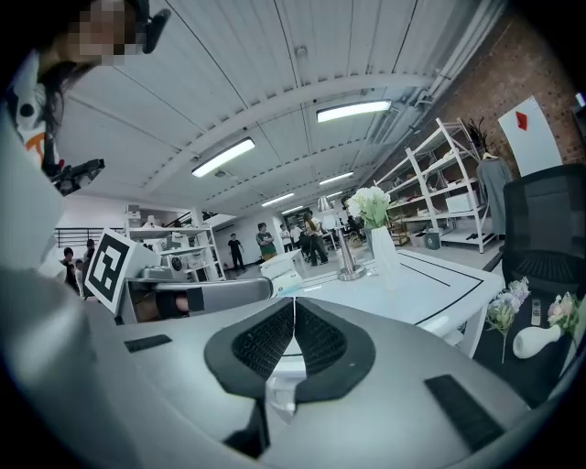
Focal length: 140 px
Which is closest to the camera between point (x=383, y=305) and point (x=248, y=184)?
Answer: point (x=383, y=305)
Find which of point (x=376, y=275) and point (x=173, y=159) lies farther from the camera.
Answer: point (x=173, y=159)
Which is further off, point (x=286, y=141) or point (x=333, y=172)?
Answer: point (x=333, y=172)
Compute the depth of point (x=399, y=296) in camera coordinates.
Answer: approximately 0.34 meters
